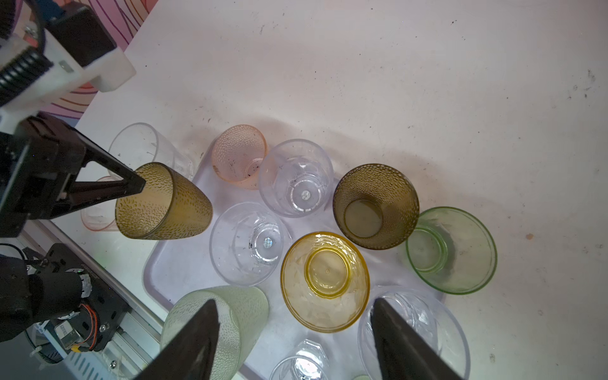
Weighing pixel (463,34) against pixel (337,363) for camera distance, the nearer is pixel (337,363).
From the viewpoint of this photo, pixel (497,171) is 275 mm away.
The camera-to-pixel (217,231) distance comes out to 243 mm.
